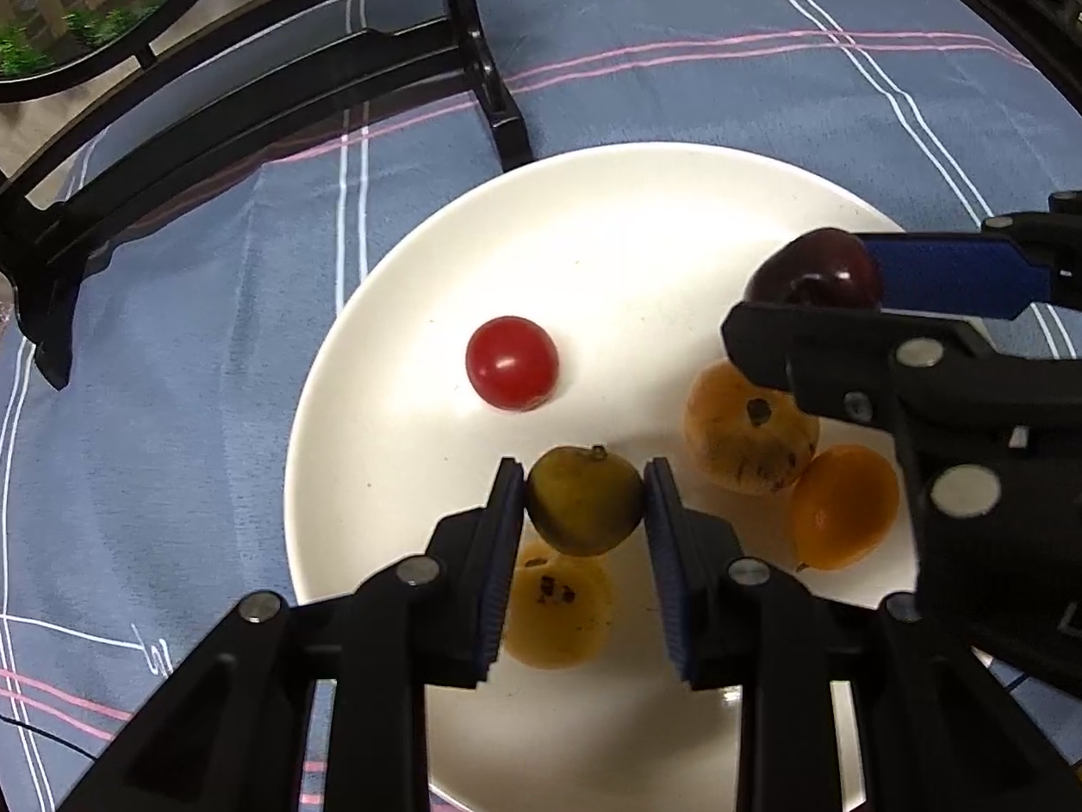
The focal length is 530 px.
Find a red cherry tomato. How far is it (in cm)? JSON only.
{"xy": [513, 364], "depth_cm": 16.9}
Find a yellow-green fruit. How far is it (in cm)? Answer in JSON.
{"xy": [583, 499], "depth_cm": 11.1}
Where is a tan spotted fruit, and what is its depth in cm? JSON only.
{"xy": [745, 433], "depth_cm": 14.9}
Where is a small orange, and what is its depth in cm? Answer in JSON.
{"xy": [844, 519], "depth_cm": 13.4}
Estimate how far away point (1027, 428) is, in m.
0.042
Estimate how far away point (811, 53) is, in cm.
26.5
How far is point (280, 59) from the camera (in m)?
0.326
